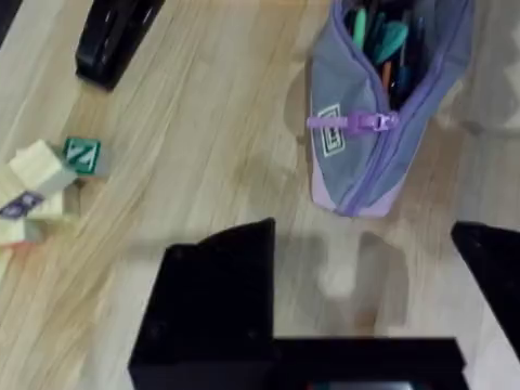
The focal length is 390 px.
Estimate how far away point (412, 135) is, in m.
0.312
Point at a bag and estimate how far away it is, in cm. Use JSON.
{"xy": [366, 146], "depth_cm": 29.5}
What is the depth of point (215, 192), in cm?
36.0
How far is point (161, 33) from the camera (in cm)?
38.9
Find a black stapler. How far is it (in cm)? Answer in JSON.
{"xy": [120, 17], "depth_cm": 35.2}
